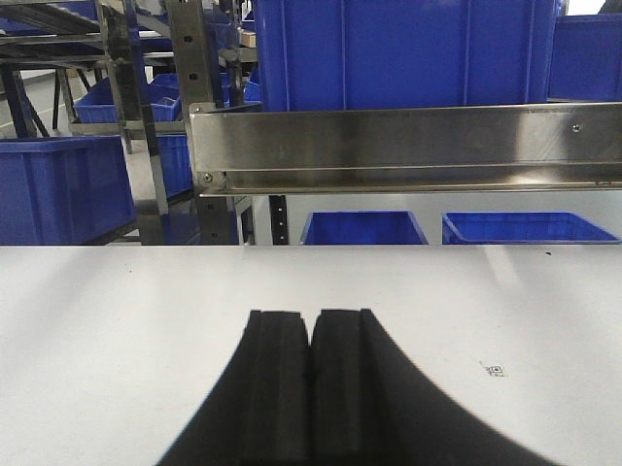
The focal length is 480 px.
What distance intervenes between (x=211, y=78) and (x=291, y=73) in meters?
0.171

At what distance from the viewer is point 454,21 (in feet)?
1.707

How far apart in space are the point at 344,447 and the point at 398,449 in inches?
0.43

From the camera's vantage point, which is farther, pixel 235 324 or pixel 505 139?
pixel 505 139

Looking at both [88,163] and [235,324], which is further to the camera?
[88,163]

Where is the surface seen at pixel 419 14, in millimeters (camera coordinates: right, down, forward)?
(119, -221, 521)

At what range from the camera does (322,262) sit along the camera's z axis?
1.879ft

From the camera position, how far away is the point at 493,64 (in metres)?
0.530

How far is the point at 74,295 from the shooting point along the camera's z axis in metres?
0.526

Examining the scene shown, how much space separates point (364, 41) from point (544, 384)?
15.09 inches

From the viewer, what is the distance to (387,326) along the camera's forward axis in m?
0.466

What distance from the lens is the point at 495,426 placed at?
361 mm

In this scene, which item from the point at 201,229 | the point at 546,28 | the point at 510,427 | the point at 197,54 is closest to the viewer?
the point at 510,427

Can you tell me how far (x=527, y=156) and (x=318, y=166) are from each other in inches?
9.37

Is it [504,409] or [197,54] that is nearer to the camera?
[504,409]

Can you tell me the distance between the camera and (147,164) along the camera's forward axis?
2.300 ft

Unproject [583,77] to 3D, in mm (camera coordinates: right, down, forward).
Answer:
(592, -305, 1043)

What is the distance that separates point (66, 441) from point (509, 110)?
0.519 metres

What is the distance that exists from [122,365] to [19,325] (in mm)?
134

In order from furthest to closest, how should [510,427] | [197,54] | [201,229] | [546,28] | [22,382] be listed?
[201,229] > [197,54] > [546,28] > [22,382] > [510,427]

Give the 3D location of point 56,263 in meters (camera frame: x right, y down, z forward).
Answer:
(-0.312, 0.056, 0.599)

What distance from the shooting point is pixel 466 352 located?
1.417ft

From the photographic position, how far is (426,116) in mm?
541
